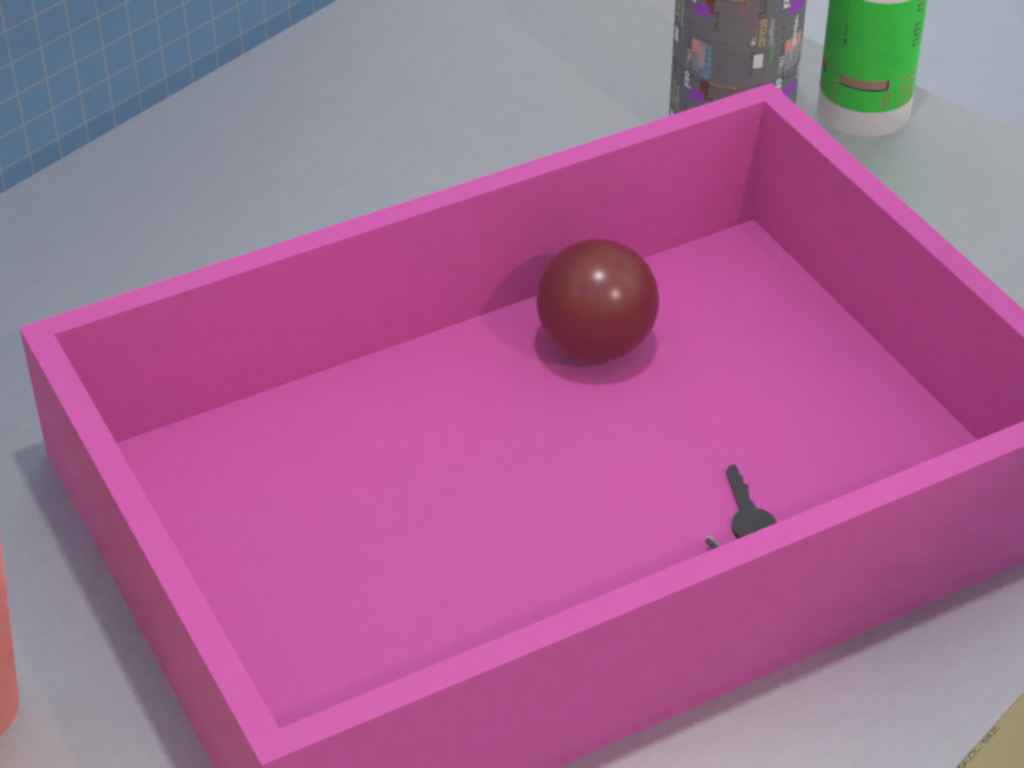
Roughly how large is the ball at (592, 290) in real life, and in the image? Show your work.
Physical size ≈ 5.5 cm
Edge pixels: (570, 245), (624, 354)
Apparent size = sqrt((624 - 570)^2 + (354 - 245)^2) = 122 px
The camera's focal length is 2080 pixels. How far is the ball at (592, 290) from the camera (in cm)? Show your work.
Distance from the camera = focal length * physical size / apparent size = 2080 * 5.5 / 122 = 93.8 cm
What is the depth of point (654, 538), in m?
0.885
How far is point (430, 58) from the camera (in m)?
1.161
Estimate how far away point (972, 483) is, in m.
0.820
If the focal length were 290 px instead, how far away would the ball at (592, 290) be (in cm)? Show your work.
Distance from the camera = focal length * physical size / apparent size = 290 * 5.5 / 122 = 13.1 cm
